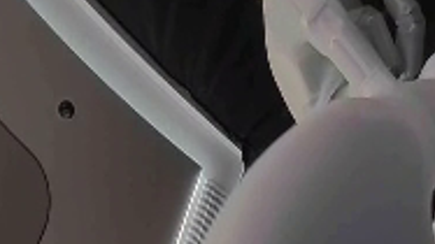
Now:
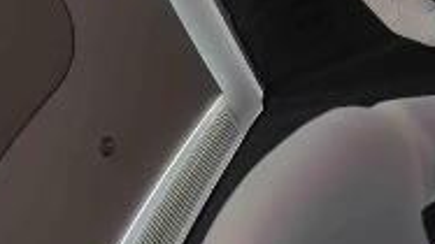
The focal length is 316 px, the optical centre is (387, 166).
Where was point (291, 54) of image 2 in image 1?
[257, 102]
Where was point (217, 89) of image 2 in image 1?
[195, 166]
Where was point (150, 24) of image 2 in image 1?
[114, 134]
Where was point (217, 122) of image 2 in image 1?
[205, 198]
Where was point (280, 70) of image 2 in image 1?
[251, 123]
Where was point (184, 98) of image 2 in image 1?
[167, 189]
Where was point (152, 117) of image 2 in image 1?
[141, 221]
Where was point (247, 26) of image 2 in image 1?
[208, 95]
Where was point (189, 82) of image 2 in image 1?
[167, 172]
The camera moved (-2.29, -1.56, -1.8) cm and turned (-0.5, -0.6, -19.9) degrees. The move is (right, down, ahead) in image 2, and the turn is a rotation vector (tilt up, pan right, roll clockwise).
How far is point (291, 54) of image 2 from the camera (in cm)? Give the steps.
Match in image 1: (257, 102)
Lens distortion: too large to triangulate
Depth: about 138.0 cm
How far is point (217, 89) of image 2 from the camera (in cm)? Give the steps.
Match in image 1: (195, 166)
Lens distortion: too large to triangulate
Depth: about 131.5 cm
